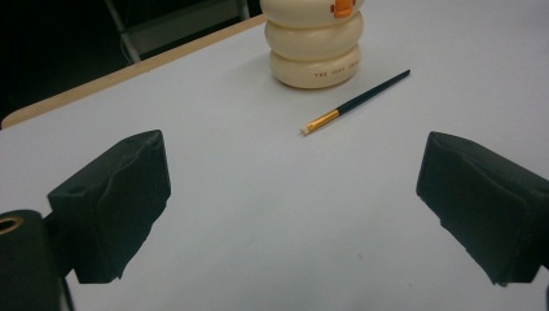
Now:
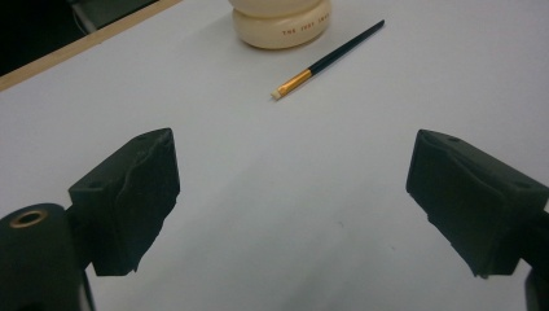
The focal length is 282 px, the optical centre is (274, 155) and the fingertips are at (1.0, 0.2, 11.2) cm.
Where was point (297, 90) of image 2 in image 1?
[325, 128]
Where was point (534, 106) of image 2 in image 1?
out of view
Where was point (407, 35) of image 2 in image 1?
[431, 85]
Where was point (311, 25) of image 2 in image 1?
[341, 70]
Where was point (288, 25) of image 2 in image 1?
[320, 68]
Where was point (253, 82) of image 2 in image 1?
[283, 117]
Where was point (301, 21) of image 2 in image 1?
[332, 66]
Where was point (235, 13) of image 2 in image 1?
[272, 54]
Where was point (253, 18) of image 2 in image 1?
[287, 60]
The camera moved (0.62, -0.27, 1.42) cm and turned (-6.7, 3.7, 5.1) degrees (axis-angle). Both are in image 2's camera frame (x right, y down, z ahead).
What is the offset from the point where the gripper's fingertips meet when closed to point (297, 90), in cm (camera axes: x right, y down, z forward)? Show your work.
Match in image 1: (325, 128)
Lens distortion: small
Corrected for the turn = (325, 128) rotated by (6.7, -3.7, -5.1) degrees = (303, 91)
Parallax in x = 303 - 297 = 6 px, too small to triangulate
Estimated depth: about 24.1 cm
Right of the camera = (x - centre x) * depth / focal length = (297 - 274) * 24.1 / 282 = 2.0 cm
Down from the camera = (y - centre y) * depth / focal length = (90 - 155) * 24.1 / 282 = -5.6 cm
Offset = (right, down, depth) - fingertips = (2.0, -5.6, 24.1) - (1.0, 0.2, 11.2) = (1.0, -5.8, 12.9) cm
Between the fingers? no
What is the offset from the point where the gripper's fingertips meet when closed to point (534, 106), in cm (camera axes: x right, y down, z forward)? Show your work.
Match in image 1: out of view, so can't triangulate
Estimated depth: about 19.5 cm
Right of the camera = (x - centre x) * depth / focal length = (534 - 274) * 19.5 / 282 = 18.0 cm
Down from the camera = (y - centre y) * depth / focal length = (106 - 155) * 19.5 / 282 = -3.4 cm
Offset = (right, down, depth) - fingertips = (18.0, -3.4, 19.5) - (1.0, 0.2, 11.2) = (17.0, -3.6, 8.3) cm
Between the fingers? no
